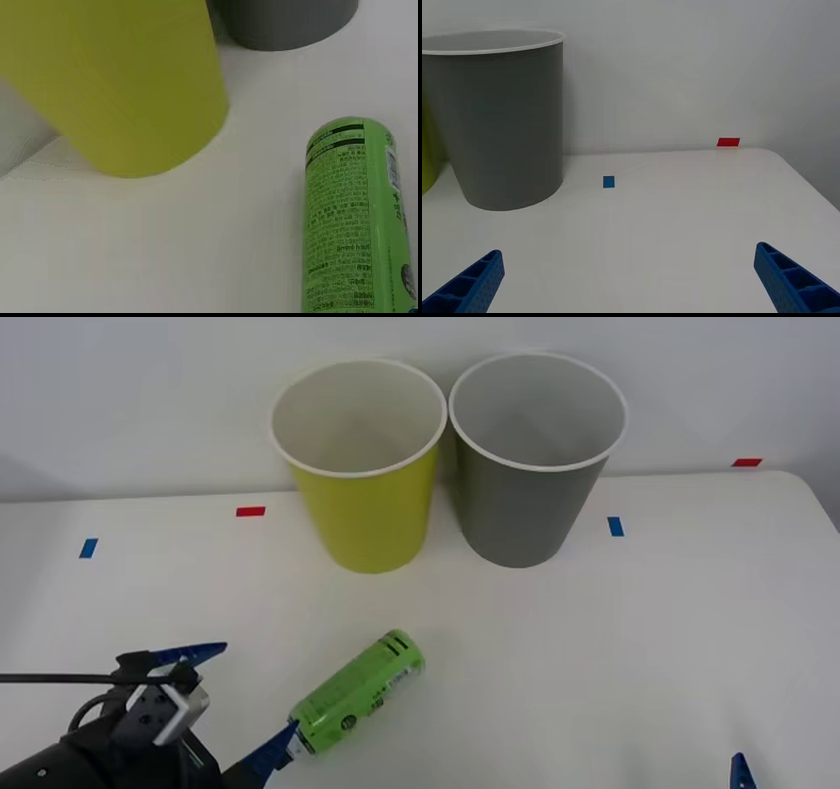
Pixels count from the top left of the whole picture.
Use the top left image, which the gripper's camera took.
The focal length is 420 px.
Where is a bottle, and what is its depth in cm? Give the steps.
Position in the image: (357, 259)
Opposite edges: (301, 299), (415, 296)
Span in pixels = √((415 - 301)² + (299 - 296)²) = 114 px
Actual span ≈ 5.9 cm
Distance from the camera = focal length · actual span / span in pixels = 420 · 5.9 / 114 = 21.7 cm
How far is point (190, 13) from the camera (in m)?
0.314
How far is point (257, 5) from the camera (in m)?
0.413
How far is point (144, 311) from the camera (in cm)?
30.1
